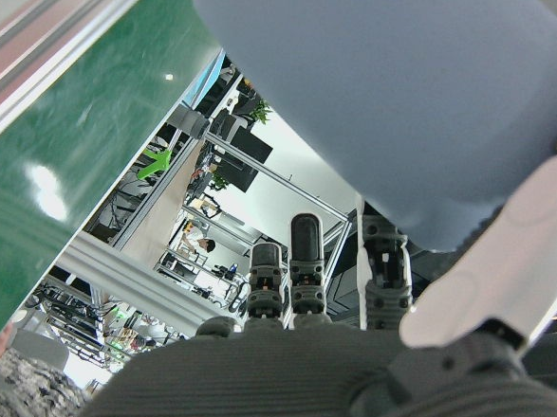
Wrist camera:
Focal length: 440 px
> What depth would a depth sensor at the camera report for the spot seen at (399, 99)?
20.4 centimetres
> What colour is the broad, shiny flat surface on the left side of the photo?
Green.
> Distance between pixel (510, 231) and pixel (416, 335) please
3.4 centimetres
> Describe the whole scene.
A dark robotic hand is in the foreground, close to a large, smooth, pale blue-grey object. Behind it is a tilted view of a cluttered workshop or lab with metal frames, monitors, plants and a person. A broad, shiny flat surface runs along the left side.
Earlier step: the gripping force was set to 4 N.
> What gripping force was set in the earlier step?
The gripping force was set to 4 N.
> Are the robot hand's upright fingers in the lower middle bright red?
No, those fingers are black and dark grey.
